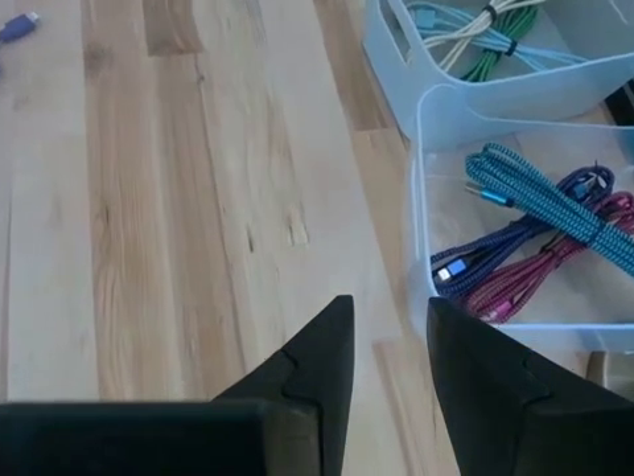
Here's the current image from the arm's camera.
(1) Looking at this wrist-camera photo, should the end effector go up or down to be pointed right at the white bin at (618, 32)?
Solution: Up.
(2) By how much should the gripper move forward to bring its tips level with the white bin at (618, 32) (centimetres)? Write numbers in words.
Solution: Twenty-seven centimetres.
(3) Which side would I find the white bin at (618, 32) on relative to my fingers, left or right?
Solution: Right.
